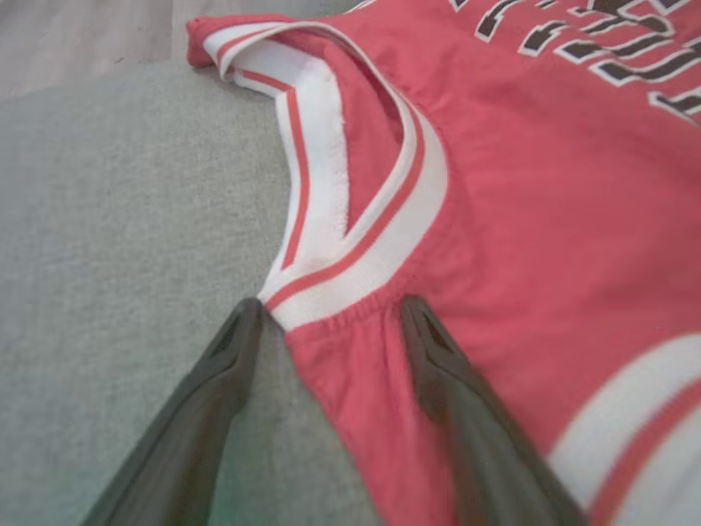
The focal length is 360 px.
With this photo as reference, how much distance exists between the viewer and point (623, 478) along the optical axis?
0.07 m

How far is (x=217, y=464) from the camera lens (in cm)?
7.1

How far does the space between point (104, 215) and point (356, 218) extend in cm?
9.0

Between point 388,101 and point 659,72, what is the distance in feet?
0.32

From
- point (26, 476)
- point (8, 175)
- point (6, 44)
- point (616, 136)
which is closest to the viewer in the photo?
point (26, 476)

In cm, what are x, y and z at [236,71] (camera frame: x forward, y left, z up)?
(16.5, 5.3, 8.9)

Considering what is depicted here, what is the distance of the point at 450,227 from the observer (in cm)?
11.2

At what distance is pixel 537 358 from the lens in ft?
0.29

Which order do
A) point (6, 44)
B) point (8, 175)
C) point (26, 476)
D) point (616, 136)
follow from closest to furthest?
point (26, 476) → point (616, 136) → point (8, 175) → point (6, 44)

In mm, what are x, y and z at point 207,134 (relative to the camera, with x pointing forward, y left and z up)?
(148, 60, 54)

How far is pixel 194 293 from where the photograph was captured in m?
0.10

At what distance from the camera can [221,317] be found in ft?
0.32

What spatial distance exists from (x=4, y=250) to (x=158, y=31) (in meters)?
1.26

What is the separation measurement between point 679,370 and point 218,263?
12.1cm

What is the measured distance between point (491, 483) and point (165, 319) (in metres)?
0.09

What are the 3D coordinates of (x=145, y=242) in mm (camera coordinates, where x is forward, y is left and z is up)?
(114, 68, 7)

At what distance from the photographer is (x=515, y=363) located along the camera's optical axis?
89 millimetres

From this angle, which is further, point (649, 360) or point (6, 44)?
point (6, 44)

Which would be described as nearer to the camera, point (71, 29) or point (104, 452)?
point (104, 452)

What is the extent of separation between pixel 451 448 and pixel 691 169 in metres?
0.11

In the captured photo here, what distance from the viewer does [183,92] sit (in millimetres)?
174

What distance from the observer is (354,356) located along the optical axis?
9.3 centimetres

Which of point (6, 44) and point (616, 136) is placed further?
point (6, 44)
